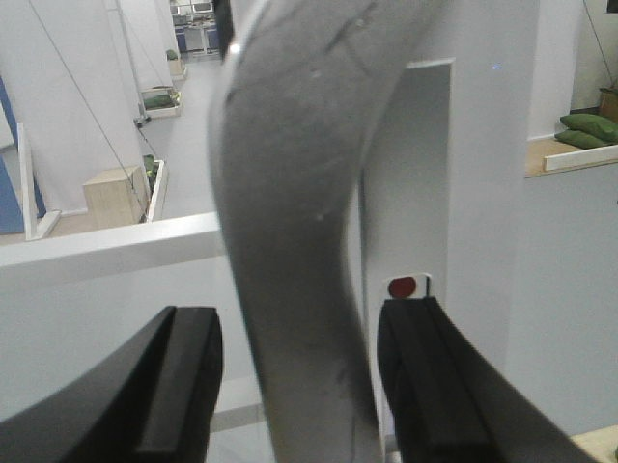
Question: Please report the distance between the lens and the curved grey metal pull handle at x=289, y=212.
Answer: 7.7 cm

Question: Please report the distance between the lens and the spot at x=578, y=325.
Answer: 169.3 cm

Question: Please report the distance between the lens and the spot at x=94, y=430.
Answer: 6.6 cm

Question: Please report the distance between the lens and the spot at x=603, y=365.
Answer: 151.3 cm

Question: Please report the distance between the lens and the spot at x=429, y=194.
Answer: 21.9 cm

